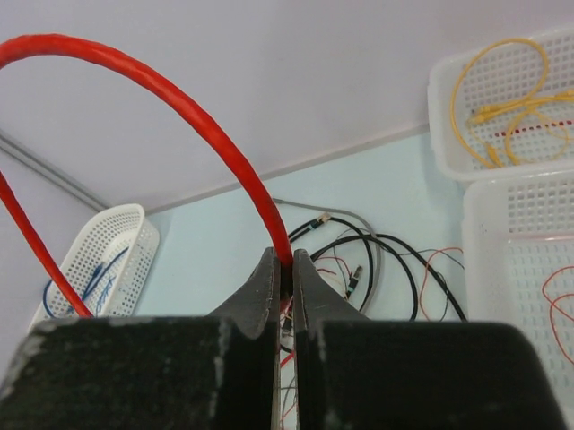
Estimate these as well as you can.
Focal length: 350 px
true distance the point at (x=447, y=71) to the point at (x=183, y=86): 45.6 cm
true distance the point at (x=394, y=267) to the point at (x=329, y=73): 34.1 cm
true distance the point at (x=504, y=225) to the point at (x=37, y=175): 97.6 cm
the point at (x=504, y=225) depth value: 45.6 cm
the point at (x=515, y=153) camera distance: 53.2 cm
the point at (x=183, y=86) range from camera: 63.4 cm
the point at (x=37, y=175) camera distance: 83.5 cm
